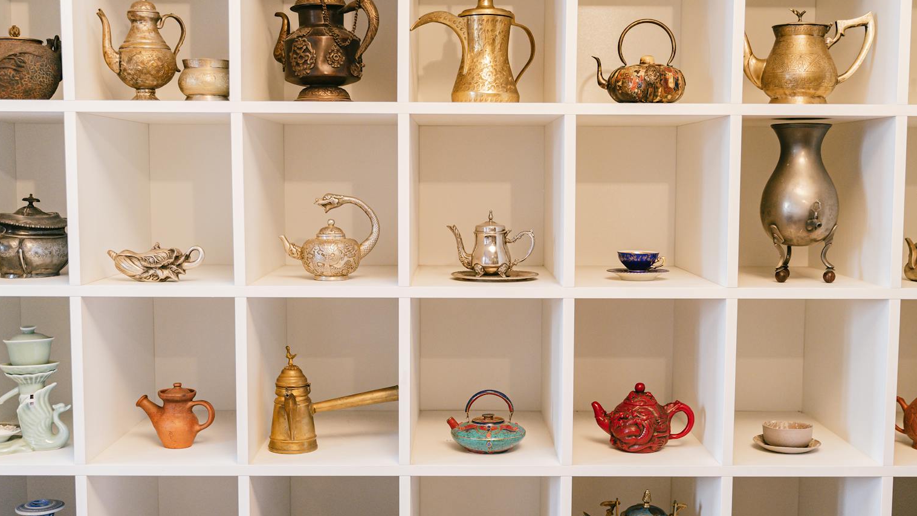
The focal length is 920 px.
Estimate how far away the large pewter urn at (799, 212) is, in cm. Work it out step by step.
Endpoints: (785, 122), (785, 281)
Actual size ≈ 31.6 cm
Size in pixels = 281 - 122 = 159 px
Distance = focal length * actual size / size in pixels = 920 * 31.6 / 159 = 182.8 cm
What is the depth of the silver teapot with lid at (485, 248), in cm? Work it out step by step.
Endpoints: (455, 244), (534, 244)
Actual size ≈ 15.9 cm
Size in pixels = 534 - 455 = 79 px
Distance = focal length * actual size / size in pixels = 920 * 15.9 / 79 = 185.2 cm
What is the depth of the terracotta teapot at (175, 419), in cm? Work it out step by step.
Endpoints: (158, 390), (193, 443)
Actual size ≈ 12.6 cm
Size in pixels = sqrt((193 - 158)^2 + (443 - 390)^2) = 64 px
Distance = focal length * actual size / size in pixels = 920 * 12.6 / 64 = 181.1 cm
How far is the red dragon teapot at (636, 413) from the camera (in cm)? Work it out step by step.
Endpoints: (594, 417), (694, 417)
Actual size ≈ 20.0 cm
Size in pixels = 694 - 594 = 100 px
Distance = focal length * actual size / size in pixels = 920 * 20.0 / 100 = 184.0 cm
